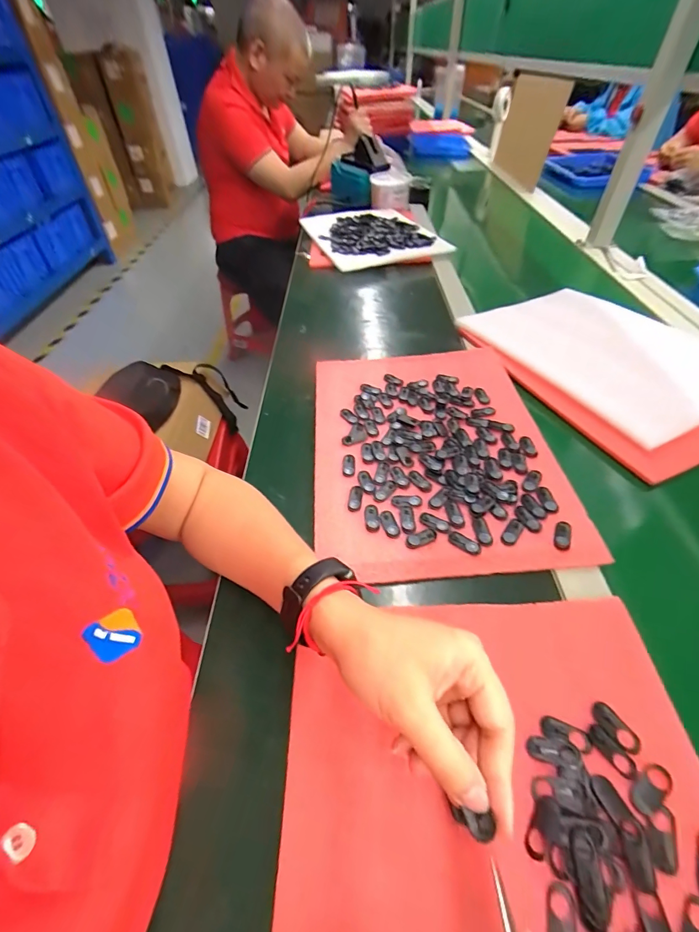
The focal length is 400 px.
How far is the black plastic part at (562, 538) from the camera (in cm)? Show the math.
Endpoints: (563, 521), (562, 551)
Actual span ≈ 2.8 cm
Span in pixels = √((563 − 562)² + (551 − 521)²) = 30 px
Distance = focal length × actual span / span in pixels = 400 × 2.8 / 30 = 37.3 cm
